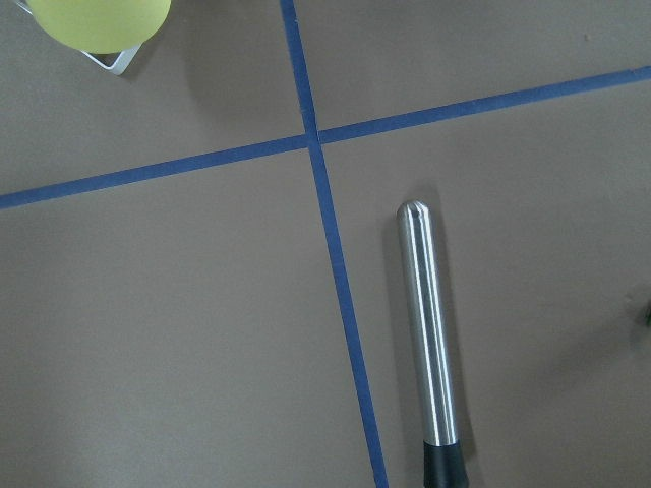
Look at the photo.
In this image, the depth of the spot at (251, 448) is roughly 358 mm.
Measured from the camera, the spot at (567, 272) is 348 mm away.
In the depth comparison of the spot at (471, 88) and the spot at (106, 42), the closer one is the spot at (106, 42).
